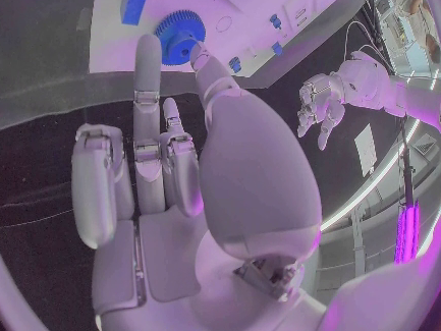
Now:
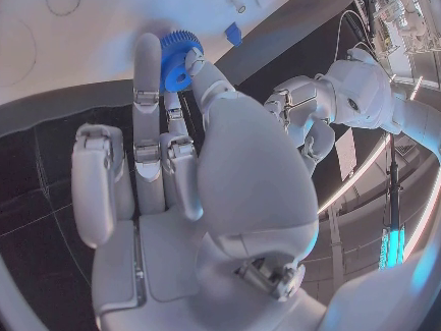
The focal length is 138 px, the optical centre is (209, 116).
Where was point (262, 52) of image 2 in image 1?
[289, 59]
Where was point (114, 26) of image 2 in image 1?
[231, 41]
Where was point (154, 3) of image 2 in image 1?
[250, 32]
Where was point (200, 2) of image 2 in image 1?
[266, 32]
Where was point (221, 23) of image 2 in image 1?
[271, 42]
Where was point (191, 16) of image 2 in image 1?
[260, 39]
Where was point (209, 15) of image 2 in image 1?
[267, 38]
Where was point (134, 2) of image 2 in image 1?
[244, 31]
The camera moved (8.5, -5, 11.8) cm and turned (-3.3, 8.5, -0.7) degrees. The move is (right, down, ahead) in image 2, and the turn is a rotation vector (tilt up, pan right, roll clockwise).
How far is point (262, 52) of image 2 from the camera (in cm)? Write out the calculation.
In image 1: (289, 59)
Lens distortion: too large to triangulate
Estimated depth ~ 39.9 cm
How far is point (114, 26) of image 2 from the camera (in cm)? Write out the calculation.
In image 1: (231, 41)
Lens distortion: too large to triangulate
Estimated depth ~ 9.0 cm
